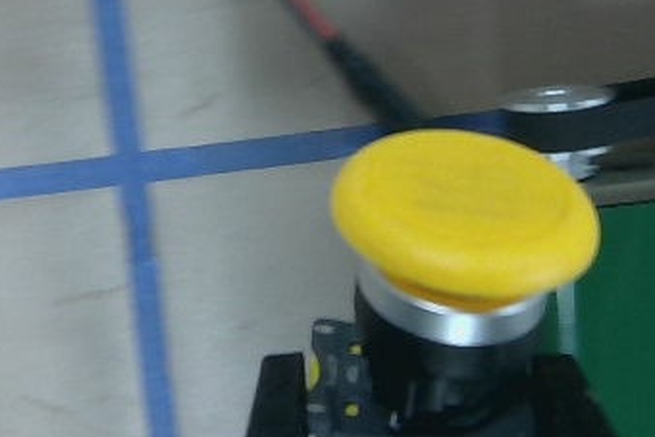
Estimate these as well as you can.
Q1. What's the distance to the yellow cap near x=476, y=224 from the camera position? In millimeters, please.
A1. 128 millimeters

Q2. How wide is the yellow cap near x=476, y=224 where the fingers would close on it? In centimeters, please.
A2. 4.0 centimeters

